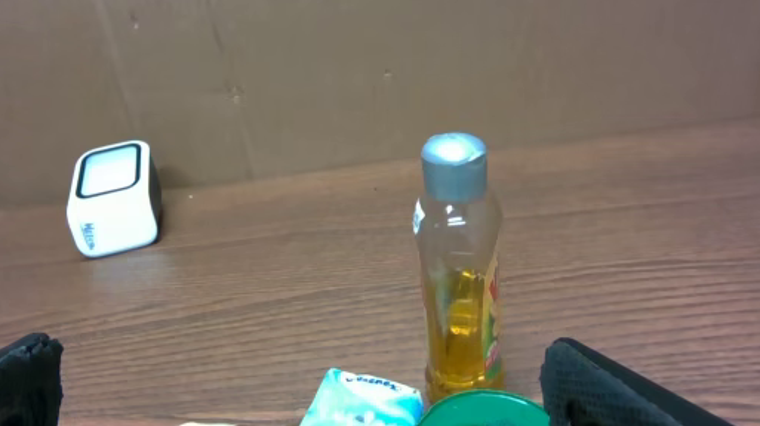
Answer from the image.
Q1. Distance between end-effector fingertips and the green-lidded jar at (483, 420) in inches?
A1. Roughly 5.2 inches.

